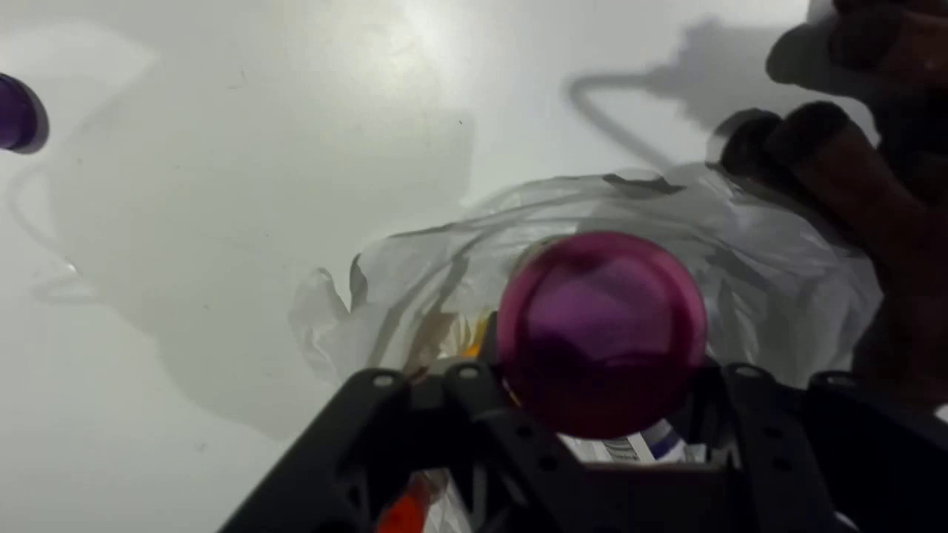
Input: How wide does the pink-lidded yellow cup at (603,303) measure?
Output: 2.0 inches.
Input: Looking at this photo, what's the depth of the pink-lidded yellow cup at (603,303)?
Output: 5.3 inches.
